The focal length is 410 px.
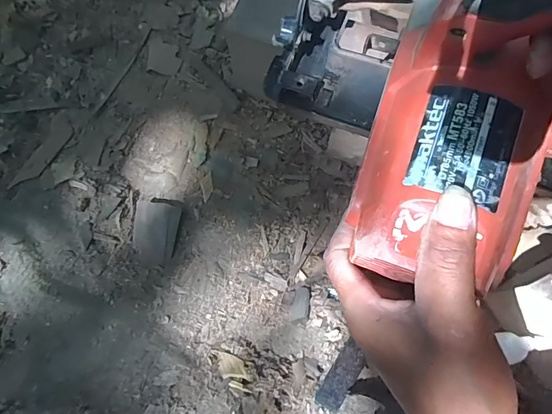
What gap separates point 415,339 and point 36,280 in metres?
0.530

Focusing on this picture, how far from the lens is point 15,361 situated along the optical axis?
51.7 centimetres

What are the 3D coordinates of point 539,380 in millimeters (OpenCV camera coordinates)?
(325, 214, 506)

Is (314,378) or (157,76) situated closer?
(314,378)

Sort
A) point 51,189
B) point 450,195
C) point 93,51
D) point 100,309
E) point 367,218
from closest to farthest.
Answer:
point 450,195
point 367,218
point 100,309
point 51,189
point 93,51

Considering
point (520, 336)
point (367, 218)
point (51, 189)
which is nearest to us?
point (367, 218)

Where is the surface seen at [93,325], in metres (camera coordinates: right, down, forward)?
(-0.237, 0.155, 0.533)

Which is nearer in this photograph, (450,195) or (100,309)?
(450,195)

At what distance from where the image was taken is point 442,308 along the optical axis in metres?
0.184

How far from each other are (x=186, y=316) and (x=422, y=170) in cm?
41.0

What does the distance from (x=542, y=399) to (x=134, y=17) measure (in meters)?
0.802

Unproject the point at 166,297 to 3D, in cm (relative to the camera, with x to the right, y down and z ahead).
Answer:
(-14.5, 11.9, 54.0)

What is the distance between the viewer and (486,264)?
0.657 feet

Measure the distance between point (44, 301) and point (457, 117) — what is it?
54.5 centimetres

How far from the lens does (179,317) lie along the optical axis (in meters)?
0.532

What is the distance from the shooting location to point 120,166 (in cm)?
59.9

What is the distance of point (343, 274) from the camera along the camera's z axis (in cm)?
23.9

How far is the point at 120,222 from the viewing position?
566 mm

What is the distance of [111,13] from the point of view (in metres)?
0.678

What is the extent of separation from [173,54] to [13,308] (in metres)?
0.430

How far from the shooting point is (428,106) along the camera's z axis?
0.219 m

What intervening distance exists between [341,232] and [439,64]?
0.110 meters

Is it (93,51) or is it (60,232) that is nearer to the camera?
(60,232)
